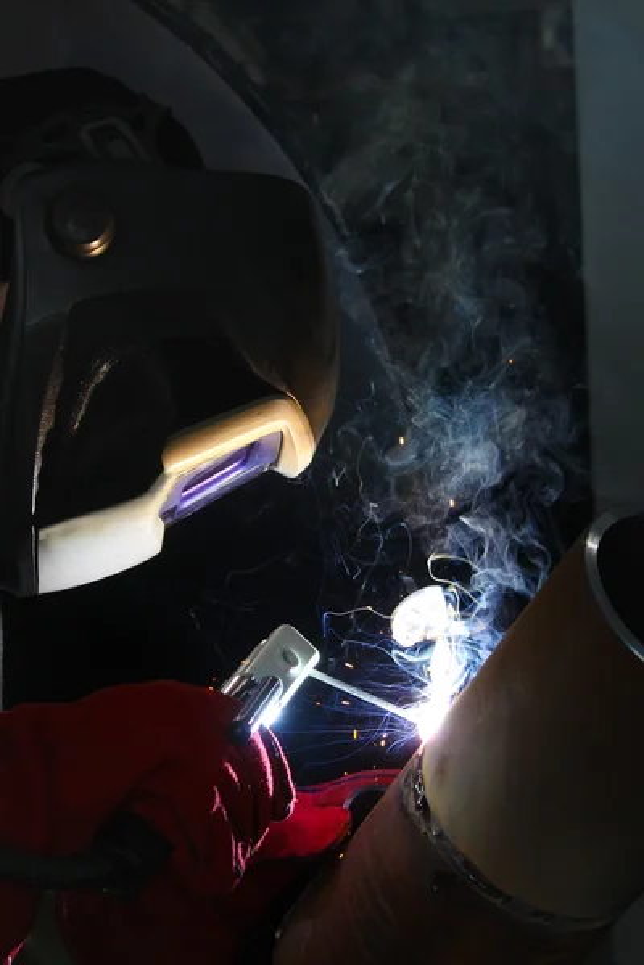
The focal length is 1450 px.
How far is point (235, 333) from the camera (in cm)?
103.9
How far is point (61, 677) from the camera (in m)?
1.30
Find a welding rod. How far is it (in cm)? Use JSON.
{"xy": [363, 695], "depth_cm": 119.5}
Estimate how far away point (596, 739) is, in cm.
83.3
